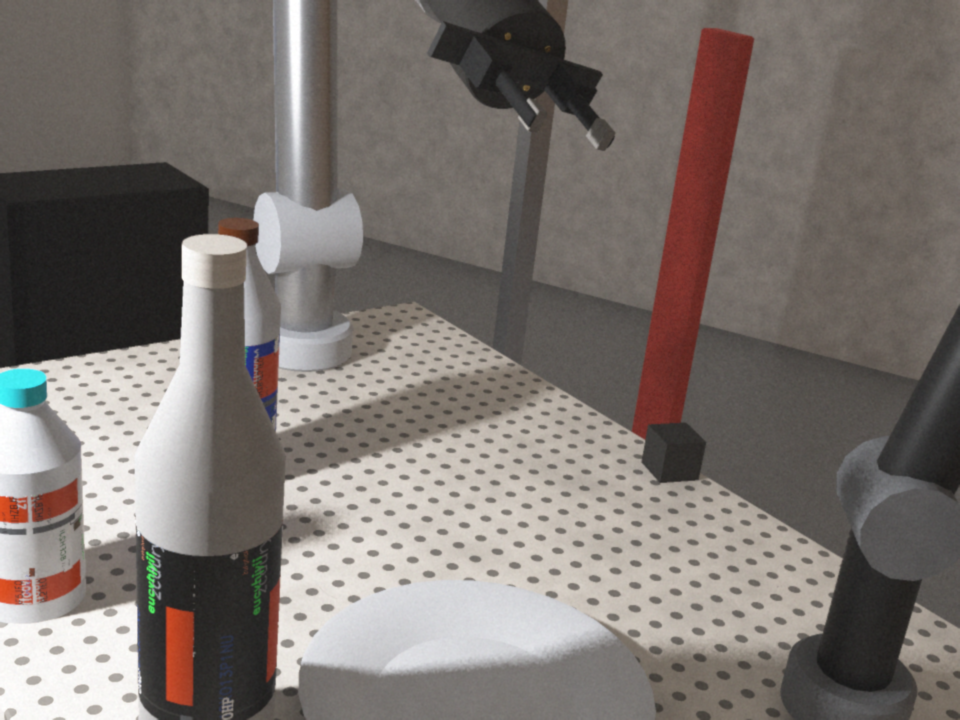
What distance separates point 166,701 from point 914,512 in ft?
1.400

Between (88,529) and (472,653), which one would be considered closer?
(472,653)

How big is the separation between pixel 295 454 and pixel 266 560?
0.397m

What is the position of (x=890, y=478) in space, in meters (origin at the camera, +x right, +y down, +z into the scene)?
(0.237, 0.068, 0.678)

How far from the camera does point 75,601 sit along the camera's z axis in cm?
77.7

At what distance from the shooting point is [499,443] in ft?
3.480

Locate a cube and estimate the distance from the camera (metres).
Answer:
(673, 452), 1.014 metres

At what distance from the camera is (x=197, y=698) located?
620 mm

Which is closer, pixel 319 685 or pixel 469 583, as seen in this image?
pixel 319 685

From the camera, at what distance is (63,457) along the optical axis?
731mm

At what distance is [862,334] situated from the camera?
12.603 ft

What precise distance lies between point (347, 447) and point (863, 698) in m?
0.482

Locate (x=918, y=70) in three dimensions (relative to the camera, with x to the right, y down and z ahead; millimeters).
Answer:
(1316, -869, 3518)

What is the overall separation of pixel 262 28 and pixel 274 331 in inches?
152.08

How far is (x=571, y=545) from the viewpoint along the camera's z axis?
91.4 cm

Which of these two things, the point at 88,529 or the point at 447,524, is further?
the point at 447,524

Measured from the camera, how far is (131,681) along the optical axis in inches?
28.24

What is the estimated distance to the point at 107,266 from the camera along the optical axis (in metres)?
2.707
